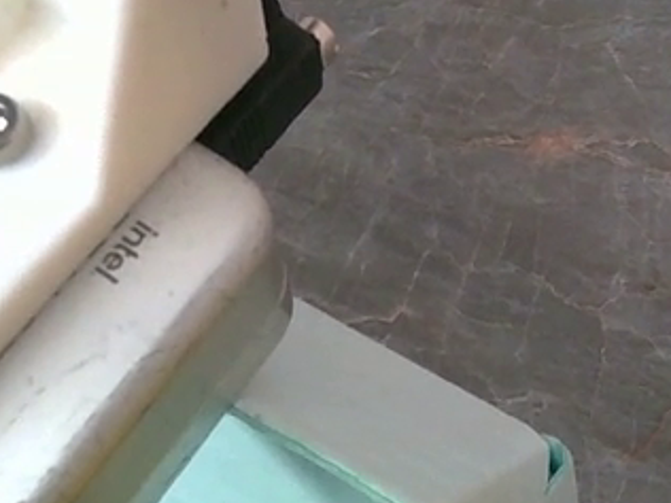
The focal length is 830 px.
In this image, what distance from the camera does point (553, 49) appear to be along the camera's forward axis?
0.277 m

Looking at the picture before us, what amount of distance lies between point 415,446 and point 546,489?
2.2 cm

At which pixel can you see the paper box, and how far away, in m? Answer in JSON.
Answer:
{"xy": [383, 408], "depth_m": 0.106}

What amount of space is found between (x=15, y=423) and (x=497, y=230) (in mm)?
199

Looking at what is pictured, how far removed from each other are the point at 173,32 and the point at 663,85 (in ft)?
0.754

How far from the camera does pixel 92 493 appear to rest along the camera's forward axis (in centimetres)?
7.0

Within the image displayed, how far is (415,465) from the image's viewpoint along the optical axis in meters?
0.097

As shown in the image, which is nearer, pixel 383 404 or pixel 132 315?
pixel 132 315

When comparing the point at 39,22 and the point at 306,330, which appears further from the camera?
the point at 306,330

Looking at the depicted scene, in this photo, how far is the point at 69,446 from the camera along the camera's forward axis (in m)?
0.065

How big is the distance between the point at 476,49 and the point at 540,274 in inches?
3.54

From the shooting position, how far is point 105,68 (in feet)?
0.215

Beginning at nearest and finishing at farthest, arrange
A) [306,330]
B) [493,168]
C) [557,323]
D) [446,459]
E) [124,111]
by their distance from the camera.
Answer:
[124,111], [446,459], [306,330], [557,323], [493,168]

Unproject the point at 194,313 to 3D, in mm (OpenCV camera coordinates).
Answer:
(-11, 5, 69)

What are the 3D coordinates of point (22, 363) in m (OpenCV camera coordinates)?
(-0.024, 0.009, 0.067)

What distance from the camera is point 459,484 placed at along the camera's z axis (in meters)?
0.094

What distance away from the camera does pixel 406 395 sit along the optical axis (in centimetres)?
10.9

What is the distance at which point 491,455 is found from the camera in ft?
0.327
